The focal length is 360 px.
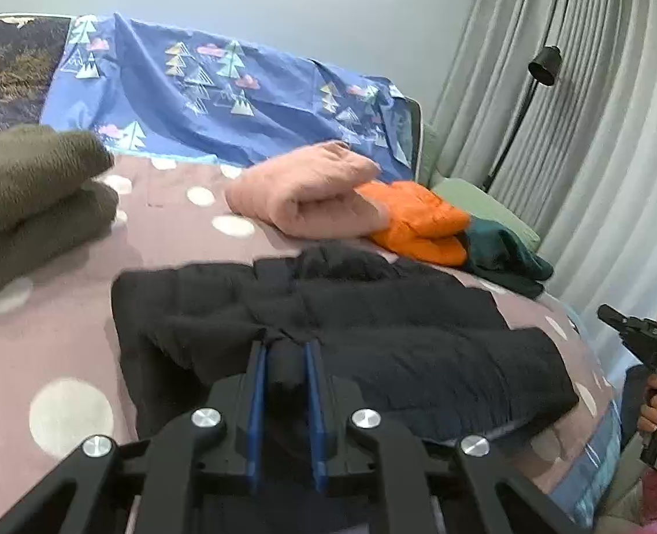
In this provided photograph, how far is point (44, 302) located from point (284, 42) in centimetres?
136.7

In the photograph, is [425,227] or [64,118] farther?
[64,118]

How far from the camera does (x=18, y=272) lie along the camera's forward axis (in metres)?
0.27

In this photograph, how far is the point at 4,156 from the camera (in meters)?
0.24

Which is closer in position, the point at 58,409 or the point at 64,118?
the point at 58,409

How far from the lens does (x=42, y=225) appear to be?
295mm

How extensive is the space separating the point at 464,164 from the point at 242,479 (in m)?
1.79

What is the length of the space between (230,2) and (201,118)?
0.54m

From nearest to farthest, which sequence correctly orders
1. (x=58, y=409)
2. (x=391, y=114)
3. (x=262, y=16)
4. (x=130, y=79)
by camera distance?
(x=58, y=409) < (x=130, y=79) < (x=262, y=16) < (x=391, y=114)

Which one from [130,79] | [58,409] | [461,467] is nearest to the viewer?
[461,467]

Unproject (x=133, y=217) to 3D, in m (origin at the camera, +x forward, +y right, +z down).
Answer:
(0.450, -0.277, -0.072)

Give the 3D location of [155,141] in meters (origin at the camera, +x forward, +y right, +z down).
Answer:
(0.969, -0.533, -0.396)

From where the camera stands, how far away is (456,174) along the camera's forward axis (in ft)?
5.44

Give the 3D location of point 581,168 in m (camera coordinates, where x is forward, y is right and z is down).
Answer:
(1.138, 1.046, -0.386)

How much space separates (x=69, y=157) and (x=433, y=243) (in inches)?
24.84

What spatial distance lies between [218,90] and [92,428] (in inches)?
45.30

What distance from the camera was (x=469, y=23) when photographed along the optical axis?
1485mm

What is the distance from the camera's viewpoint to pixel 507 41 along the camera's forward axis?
1.31m

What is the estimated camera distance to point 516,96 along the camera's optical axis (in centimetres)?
136.5

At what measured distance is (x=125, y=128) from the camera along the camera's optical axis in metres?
0.93

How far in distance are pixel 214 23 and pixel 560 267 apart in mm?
1658

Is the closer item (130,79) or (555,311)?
(555,311)

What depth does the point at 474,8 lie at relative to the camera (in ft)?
4.72
